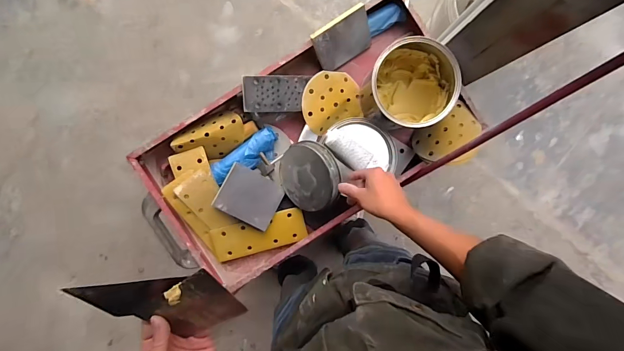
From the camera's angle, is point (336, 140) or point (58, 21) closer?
point (336, 140)

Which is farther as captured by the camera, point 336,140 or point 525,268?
point 336,140

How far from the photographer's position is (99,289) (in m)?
0.361

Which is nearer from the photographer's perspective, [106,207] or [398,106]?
[398,106]

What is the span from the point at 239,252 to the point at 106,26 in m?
1.183

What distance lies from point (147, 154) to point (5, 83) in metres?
1.120

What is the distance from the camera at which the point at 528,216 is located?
4.500ft

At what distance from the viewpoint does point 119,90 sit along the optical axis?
1.375 metres

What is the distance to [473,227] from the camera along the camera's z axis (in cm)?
139.0

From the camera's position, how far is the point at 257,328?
4.582 ft

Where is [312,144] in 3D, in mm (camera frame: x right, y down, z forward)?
(1, -58, 641)

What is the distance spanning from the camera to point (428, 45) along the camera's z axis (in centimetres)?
60.5

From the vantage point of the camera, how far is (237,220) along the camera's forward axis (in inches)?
27.66

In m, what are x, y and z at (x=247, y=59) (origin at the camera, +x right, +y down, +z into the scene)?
(-0.262, -0.473, 1.386)

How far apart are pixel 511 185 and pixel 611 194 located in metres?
0.441

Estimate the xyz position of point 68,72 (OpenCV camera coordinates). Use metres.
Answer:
(-0.968, -0.410, 1.357)

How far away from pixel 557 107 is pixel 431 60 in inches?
39.96

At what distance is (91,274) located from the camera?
4.475ft

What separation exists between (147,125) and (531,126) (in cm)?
155.4

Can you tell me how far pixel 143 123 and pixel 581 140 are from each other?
1.801 meters

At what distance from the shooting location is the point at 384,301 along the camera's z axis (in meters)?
0.354

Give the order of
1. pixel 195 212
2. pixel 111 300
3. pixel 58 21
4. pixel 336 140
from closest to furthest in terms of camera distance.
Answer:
pixel 111 300 → pixel 336 140 → pixel 195 212 → pixel 58 21

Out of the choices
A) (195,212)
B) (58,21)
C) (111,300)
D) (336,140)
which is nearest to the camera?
(111,300)
